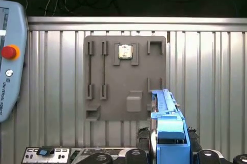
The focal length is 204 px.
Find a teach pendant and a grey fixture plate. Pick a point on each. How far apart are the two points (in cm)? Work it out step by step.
Teach pendant: at (2, 63), depth ≈ 48.5 cm
Grey fixture plate: at (125, 78), depth ≈ 51.9 cm
Difference in the image plane ≈ 29.7 cm
Depth difference = 51.9 - 48.5 = 3.4 cm
Total distance = √(difference in the image plane² + depth difference²) = √(29.7² + 3.4²) = 29.9 cm
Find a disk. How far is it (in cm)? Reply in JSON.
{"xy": [166, 115], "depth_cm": 15.3}
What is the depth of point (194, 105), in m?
0.531
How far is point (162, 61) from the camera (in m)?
0.524
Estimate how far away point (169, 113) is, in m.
0.161
